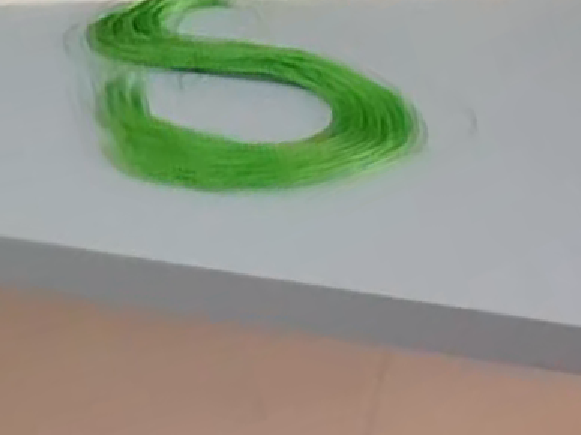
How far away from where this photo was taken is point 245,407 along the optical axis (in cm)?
120.8

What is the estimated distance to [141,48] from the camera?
494 millimetres

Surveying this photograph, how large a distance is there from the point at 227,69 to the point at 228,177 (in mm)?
88

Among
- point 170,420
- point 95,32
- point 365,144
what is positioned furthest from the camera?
point 170,420

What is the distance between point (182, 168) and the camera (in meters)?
0.414

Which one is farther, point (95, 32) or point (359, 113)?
point (95, 32)

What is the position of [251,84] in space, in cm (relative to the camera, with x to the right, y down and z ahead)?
(-1.8, -6.3, 47.3)

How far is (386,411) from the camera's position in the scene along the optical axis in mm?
1204

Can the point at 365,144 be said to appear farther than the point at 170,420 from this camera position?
No

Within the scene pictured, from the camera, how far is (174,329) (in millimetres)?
1193

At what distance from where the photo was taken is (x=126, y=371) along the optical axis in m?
1.179

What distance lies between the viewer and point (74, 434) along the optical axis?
116.6 cm

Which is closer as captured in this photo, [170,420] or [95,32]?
[95,32]

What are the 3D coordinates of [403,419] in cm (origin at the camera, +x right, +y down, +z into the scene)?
(13.6, 24.4, 120.0)

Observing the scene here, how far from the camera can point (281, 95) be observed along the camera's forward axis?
0.468 meters

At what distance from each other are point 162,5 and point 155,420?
75.2 cm

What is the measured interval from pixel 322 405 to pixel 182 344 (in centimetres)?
18.1

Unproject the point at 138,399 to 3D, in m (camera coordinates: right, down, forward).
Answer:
(-0.172, 0.209, 1.184)

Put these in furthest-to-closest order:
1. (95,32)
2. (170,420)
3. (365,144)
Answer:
(170,420) > (95,32) > (365,144)

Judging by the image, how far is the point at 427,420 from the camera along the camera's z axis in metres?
1.196

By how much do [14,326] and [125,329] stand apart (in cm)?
11.9

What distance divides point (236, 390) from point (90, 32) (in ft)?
2.479

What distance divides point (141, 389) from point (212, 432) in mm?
99
